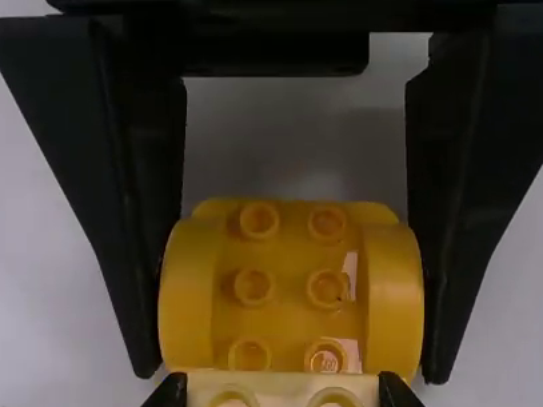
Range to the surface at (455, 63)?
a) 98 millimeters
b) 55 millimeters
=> a
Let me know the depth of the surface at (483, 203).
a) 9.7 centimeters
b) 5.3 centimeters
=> a
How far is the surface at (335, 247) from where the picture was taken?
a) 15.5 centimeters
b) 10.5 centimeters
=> b
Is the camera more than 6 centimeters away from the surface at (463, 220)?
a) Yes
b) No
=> a
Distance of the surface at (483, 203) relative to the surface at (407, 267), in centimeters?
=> 1.9 centimeters
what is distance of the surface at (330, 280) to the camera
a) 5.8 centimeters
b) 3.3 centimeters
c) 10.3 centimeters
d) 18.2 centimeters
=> c
